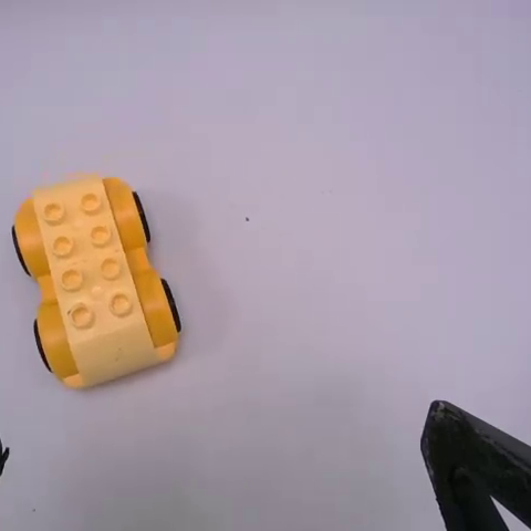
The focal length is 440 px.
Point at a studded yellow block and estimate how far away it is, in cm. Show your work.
Position in the image: (108, 323)
Edges: (61, 183), (122, 375)
Size in the image = √((122 - 61)² + (375 - 183)²) = 201 px
Actual size ≈ 8.8 cm
Depth = focal length × actual size / size in the image = 440 × 8.8 / 201 = 19.3 cm
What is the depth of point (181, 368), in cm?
20.8
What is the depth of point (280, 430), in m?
0.202
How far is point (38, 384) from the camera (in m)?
0.200
